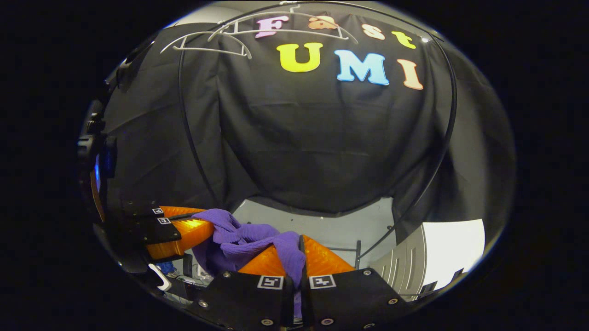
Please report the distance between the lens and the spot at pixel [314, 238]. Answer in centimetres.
~89.0 cm
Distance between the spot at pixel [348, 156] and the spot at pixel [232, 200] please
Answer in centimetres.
~94.8 cm
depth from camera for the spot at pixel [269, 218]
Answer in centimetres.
~105.4 cm
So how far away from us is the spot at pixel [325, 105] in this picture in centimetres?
~81.7 cm
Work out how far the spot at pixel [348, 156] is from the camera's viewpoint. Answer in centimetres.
~92.9 cm
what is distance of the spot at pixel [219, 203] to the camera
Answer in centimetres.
~71.0 cm
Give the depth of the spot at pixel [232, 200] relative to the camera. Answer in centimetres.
~107.2 cm
